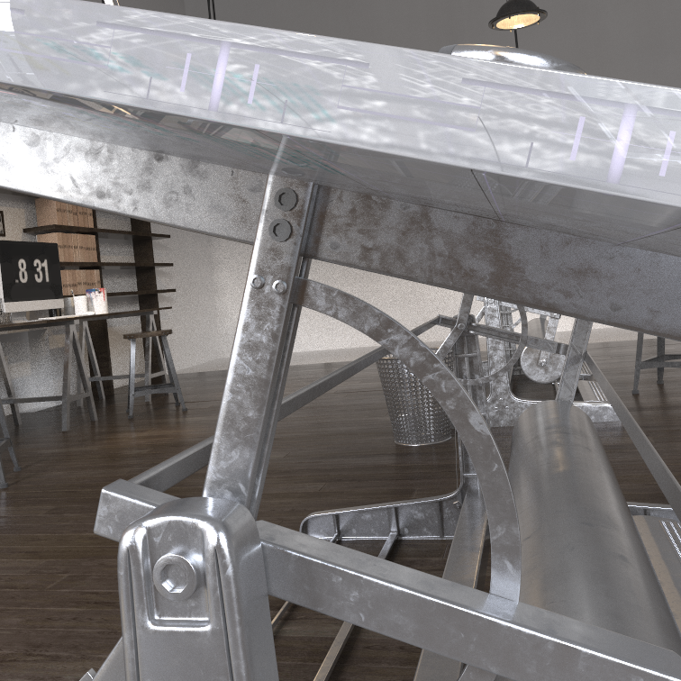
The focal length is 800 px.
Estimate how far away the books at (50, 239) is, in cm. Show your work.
Endpoints: (59, 232), (59, 261)
Physical size ≈ 20.9 cm
Apparent size = 261 − 232 = 29 px
Depth = focal length × physical size / apparent size = 800 × 20.9 / 29 = 576.6 cm
